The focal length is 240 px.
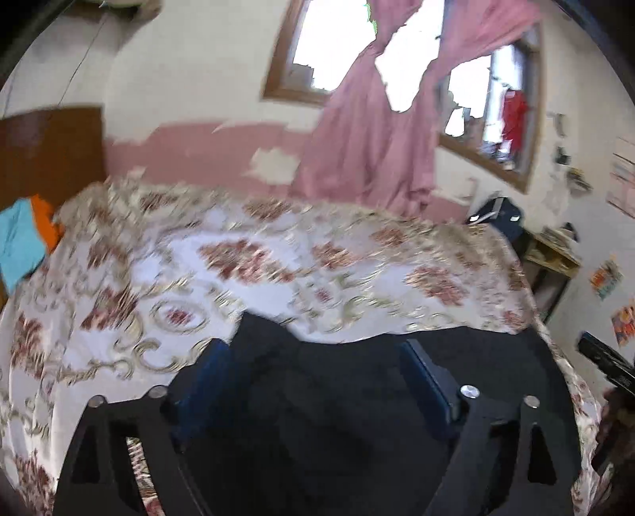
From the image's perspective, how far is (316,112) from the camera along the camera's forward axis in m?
0.953

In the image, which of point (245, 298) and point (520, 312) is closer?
point (245, 298)

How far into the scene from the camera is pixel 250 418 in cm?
12.4

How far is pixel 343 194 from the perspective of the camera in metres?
1.110

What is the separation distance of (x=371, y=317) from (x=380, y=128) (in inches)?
36.15

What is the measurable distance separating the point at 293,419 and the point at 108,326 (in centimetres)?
28.5

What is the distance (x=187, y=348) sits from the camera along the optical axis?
0.800ft

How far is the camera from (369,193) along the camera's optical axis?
1.101 m

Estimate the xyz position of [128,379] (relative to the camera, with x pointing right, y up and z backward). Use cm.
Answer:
(-18.6, -10.5, -18.3)

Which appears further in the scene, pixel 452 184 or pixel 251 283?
pixel 452 184

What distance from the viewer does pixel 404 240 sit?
0.818m

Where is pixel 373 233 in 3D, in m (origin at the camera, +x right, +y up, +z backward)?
(0.224, 0.156, -0.877)

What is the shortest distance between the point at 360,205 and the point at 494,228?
0.710 metres

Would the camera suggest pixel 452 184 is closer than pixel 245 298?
No

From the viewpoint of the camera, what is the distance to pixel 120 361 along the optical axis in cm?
19.8

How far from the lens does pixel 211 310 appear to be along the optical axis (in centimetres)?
31.4

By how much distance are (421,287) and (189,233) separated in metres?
0.513

